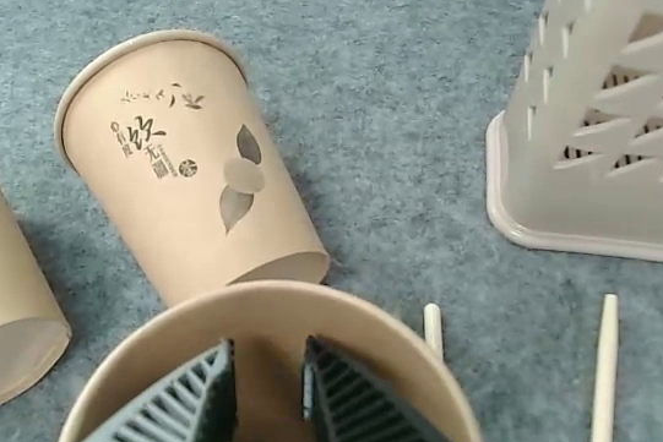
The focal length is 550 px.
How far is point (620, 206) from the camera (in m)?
0.192
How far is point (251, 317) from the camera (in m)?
0.128
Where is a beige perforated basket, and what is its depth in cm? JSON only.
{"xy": [586, 143], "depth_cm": 17.0}
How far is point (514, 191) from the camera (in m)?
0.208
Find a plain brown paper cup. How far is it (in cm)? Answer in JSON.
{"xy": [159, 125], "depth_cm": 17.0}
